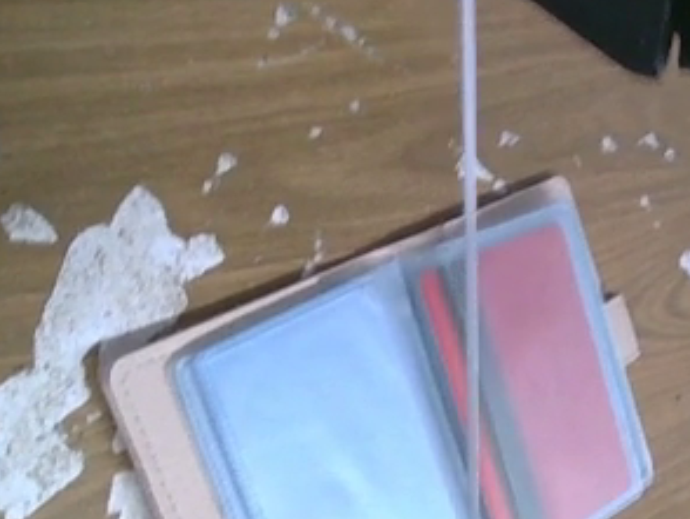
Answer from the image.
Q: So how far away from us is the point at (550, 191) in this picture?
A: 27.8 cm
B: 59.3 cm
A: A
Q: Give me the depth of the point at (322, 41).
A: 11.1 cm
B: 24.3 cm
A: B
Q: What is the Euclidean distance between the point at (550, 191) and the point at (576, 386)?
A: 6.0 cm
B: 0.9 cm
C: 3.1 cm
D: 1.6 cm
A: A
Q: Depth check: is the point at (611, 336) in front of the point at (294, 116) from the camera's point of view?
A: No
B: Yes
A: A
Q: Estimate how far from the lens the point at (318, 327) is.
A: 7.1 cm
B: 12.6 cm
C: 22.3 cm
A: C
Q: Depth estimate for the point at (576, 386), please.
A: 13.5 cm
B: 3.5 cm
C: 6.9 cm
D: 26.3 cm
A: D
